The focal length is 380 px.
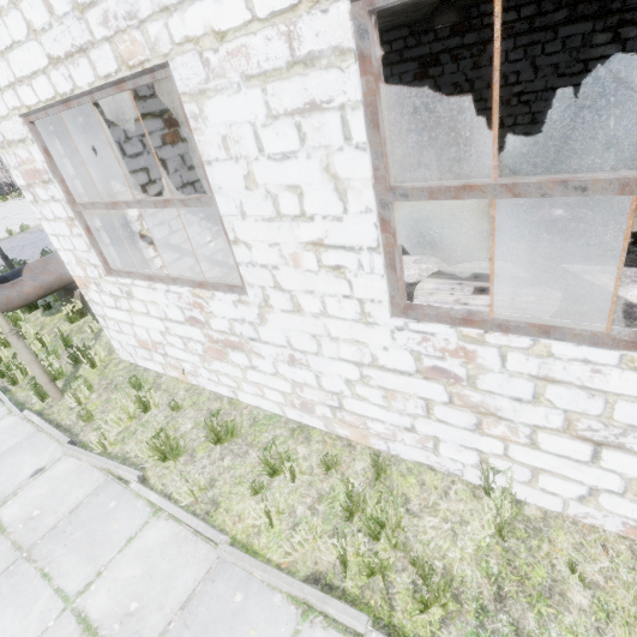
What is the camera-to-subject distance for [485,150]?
407 inches

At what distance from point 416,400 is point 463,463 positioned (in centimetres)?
80

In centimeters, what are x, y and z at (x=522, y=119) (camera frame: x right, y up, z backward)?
(518, 505, -949)

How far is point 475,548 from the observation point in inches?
126

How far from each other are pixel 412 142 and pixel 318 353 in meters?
9.66

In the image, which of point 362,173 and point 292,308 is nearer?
point 362,173

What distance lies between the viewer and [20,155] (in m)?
5.06

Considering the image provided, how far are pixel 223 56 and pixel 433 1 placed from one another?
613 centimetres

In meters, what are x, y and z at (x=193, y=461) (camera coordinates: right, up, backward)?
(-1.50, -1.72, -4.70)

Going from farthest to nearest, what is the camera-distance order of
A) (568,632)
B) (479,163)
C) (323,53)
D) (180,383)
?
(479,163)
(180,383)
(568,632)
(323,53)

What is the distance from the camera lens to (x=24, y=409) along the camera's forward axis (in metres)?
6.43

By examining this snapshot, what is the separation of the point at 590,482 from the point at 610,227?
433 cm

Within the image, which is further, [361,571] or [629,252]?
[629,252]

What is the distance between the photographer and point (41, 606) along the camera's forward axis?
143 inches

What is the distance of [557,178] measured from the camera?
2064mm

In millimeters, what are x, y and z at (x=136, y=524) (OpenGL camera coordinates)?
(-1910, -2166, -4135)

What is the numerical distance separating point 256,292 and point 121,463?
295 centimetres

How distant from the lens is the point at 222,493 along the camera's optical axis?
4.23 meters

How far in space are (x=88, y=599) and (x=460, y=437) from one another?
368 cm

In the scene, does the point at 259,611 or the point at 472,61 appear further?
the point at 472,61

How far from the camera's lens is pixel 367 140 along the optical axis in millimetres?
2469

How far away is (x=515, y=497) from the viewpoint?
10.4ft

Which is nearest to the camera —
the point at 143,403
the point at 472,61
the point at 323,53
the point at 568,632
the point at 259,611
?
the point at 323,53
